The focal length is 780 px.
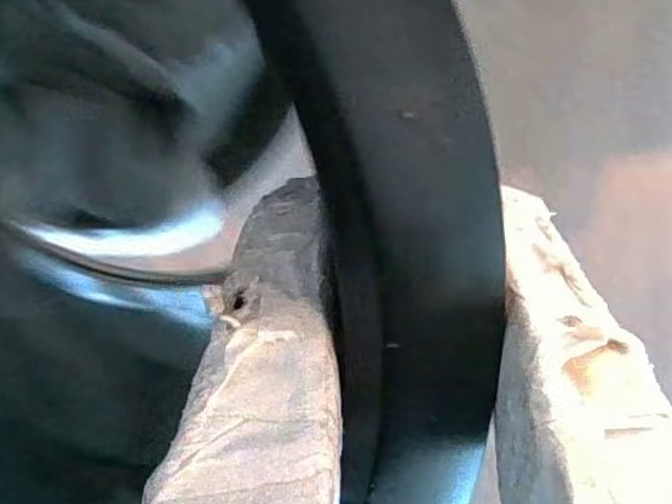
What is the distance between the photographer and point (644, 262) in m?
1.076

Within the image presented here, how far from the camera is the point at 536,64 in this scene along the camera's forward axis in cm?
89.1

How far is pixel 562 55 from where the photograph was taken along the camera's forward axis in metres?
0.904

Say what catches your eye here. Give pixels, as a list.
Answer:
- steel bin [408,212]

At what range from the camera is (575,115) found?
94.3 cm

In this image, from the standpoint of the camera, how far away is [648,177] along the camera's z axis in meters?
1.025
